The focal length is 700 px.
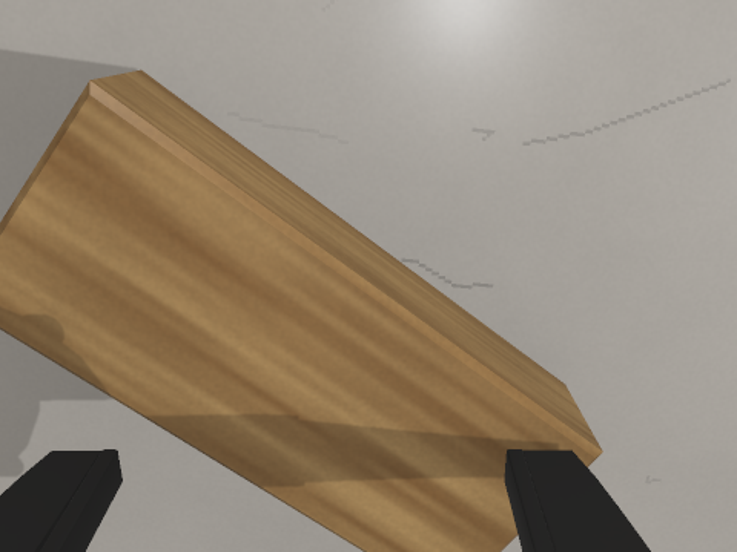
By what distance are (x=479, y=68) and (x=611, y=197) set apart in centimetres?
3.1

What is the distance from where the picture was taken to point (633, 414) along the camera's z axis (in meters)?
0.13

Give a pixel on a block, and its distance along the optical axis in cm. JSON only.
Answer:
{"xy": [264, 328], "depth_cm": 9.6}

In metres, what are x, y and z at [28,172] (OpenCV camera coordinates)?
(-0.054, -0.017, 0.113)

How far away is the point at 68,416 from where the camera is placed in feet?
0.42

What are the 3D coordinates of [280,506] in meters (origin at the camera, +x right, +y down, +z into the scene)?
(-0.017, 0.045, 0.135)

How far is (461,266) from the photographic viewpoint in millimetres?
118

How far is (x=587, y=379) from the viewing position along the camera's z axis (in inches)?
4.96

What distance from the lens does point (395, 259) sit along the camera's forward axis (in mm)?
116

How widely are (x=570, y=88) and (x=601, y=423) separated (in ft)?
0.20

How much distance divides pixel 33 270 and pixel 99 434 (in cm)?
4.7

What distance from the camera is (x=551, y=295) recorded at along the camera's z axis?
0.395ft

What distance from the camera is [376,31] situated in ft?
0.35

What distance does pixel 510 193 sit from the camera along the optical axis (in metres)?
0.11

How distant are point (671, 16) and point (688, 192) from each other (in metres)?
0.03
